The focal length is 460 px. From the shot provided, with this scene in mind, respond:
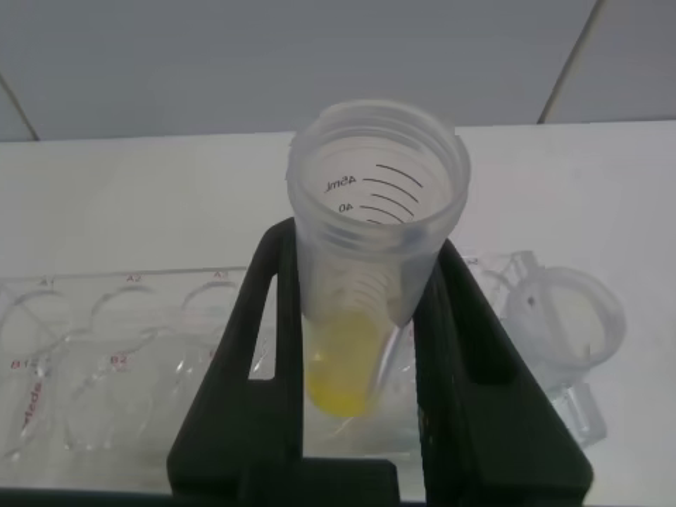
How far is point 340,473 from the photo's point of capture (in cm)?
6.4

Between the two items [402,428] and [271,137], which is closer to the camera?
[402,428]

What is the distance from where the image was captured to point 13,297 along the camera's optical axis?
0.845 feet

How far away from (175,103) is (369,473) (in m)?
0.324

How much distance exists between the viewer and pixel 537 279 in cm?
14.1

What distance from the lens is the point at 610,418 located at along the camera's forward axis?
24.0 centimetres

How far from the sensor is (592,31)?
0.320 metres

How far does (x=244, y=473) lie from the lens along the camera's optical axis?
0.210 feet

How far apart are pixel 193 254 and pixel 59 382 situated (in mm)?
102

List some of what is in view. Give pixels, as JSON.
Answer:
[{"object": "clear rack", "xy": [80, 368]}, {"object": "beaker", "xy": [569, 323]}]

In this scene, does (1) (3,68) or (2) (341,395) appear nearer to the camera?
(2) (341,395)

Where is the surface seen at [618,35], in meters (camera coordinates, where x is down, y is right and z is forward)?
(-0.151, 0.195, 0.325)

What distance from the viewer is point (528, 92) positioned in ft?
1.163

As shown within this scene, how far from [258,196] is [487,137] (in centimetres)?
18.9

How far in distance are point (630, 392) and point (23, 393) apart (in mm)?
319

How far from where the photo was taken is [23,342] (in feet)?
0.796

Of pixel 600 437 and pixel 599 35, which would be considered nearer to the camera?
pixel 600 437

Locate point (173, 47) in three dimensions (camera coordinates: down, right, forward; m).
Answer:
(-0.135, -0.108, 0.295)
